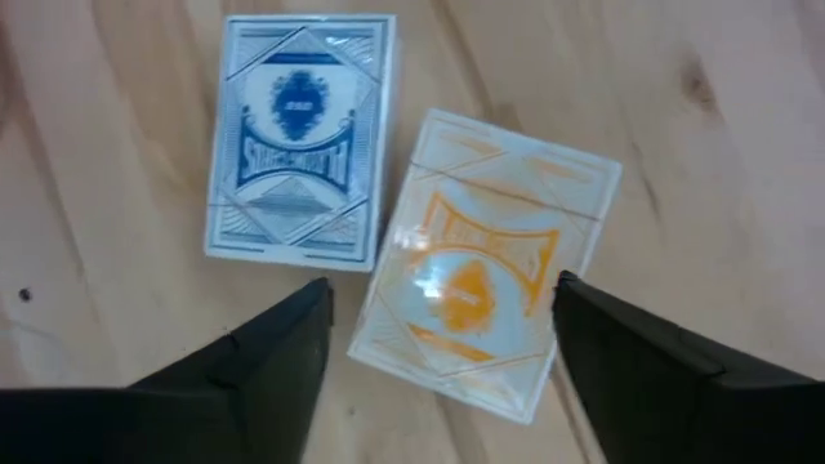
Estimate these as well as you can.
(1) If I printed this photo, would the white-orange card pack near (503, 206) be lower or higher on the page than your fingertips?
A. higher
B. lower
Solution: A. higher
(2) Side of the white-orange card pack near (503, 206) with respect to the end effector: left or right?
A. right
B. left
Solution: A. right
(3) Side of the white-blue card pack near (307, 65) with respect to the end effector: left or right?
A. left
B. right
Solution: A. left
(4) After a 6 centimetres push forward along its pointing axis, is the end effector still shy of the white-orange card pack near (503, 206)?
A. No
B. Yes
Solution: A. No
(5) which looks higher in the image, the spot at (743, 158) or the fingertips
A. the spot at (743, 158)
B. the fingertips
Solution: A. the spot at (743, 158)
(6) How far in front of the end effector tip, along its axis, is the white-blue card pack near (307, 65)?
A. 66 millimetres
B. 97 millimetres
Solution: A. 66 millimetres
